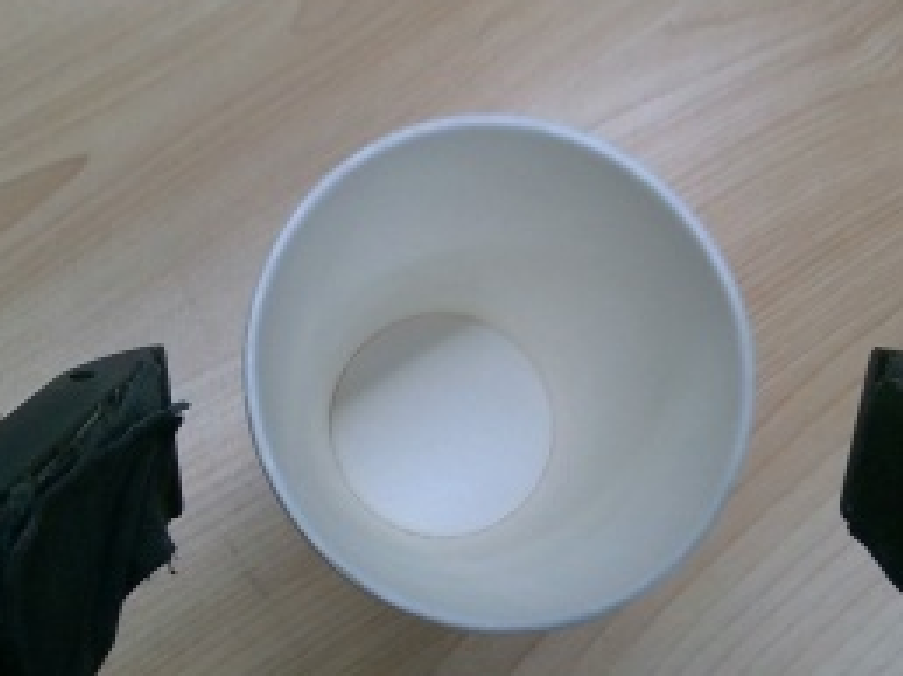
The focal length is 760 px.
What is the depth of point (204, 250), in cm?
18.6
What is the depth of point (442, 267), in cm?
16.1
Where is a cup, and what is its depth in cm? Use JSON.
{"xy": [498, 352], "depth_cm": 18.7}
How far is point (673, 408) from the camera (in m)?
0.125
